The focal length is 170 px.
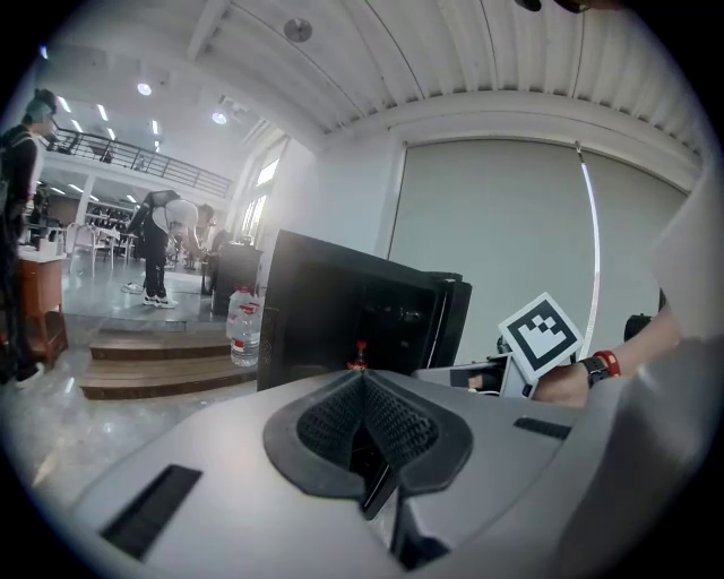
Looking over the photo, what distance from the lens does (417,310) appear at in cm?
42.6

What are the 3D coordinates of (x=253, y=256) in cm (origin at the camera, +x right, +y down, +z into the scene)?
(-145.7, -42.0, 204.7)

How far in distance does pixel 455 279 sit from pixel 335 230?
165.8 cm

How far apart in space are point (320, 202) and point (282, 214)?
3.104 ft

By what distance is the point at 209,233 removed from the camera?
4.58 meters

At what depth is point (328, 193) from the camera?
1965 millimetres

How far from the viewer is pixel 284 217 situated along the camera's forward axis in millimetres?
2480

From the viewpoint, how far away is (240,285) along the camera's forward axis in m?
1.94

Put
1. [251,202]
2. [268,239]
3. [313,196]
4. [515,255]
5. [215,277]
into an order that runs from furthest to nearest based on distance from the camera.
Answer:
[251,202]
[268,239]
[313,196]
[215,277]
[515,255]

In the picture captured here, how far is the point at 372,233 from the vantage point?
5.114 feet

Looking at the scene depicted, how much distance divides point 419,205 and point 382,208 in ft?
1.27

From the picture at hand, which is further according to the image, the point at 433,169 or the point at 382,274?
the point at 433,169

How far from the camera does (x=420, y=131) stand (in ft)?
4.90

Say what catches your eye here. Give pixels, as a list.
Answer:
- water bottle (243,328)
- steps (148,360)
- person (157,243)
- fridge (328,312)

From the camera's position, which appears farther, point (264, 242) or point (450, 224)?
point (264, 242)

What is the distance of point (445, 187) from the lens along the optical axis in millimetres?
1454

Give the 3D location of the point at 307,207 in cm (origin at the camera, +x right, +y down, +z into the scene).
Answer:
(-76.9, -110.7, 217.5)

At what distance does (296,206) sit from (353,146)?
1.16m
